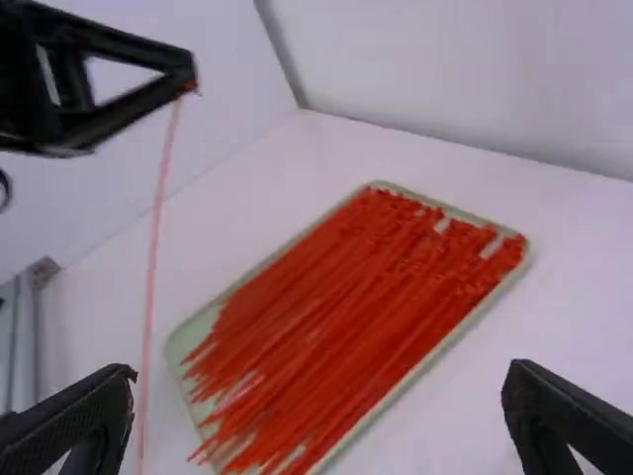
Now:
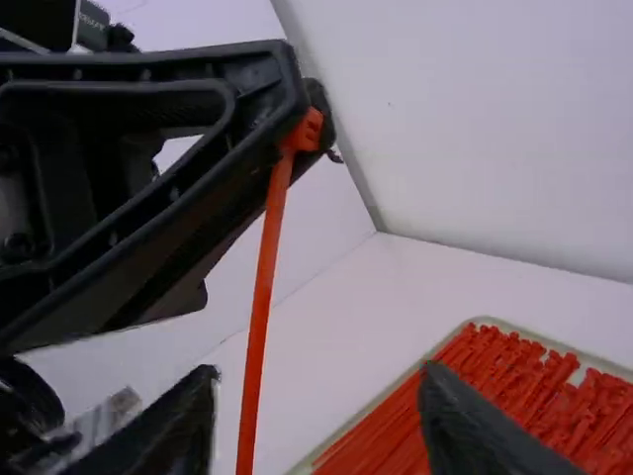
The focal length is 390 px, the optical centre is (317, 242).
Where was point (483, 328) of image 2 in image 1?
[376, 190]
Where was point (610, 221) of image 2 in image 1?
[493, 94]
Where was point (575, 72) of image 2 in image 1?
out of view
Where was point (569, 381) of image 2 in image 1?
[434, 228]
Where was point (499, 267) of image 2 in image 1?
[402, 140]
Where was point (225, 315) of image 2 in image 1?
[143, 187]
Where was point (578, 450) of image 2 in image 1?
[425, 274]
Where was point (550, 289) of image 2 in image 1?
[438, 158]
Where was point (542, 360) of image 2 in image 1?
[417, 214]
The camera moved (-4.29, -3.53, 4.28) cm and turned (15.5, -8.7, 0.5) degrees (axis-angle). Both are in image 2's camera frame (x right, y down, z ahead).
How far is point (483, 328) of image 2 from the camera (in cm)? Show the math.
Same point in image 1: (376, 190)
Lens distortion: small
Corrected for the turn = (376, 190) rotated by (-15.5, 8.7, -0.5) degrees = (439, 296)
Parallax in x = 439 - 483 = -44 px
Pixels from centre = 439 - 317 = 122 px
Depth = (focal length * move right - pixels from centre * move ahead) / parallax = (390 * (-4.29) - 122 * 4.28) / (-44) = (-1673.1 - 522.16) / (-44) = -2195.26 / (-44) = 49.9 cm
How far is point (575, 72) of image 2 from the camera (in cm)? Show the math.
Same point in image 1: out of view, so can't triangulate
Estimated depth ≈ 40.7 cm
